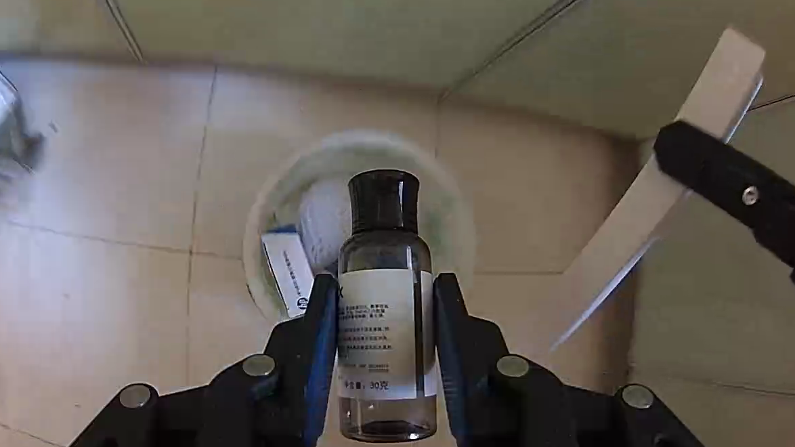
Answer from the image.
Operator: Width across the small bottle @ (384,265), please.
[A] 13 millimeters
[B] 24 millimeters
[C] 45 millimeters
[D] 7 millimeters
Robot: B
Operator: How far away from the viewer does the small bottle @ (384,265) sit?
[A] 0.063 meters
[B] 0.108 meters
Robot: B
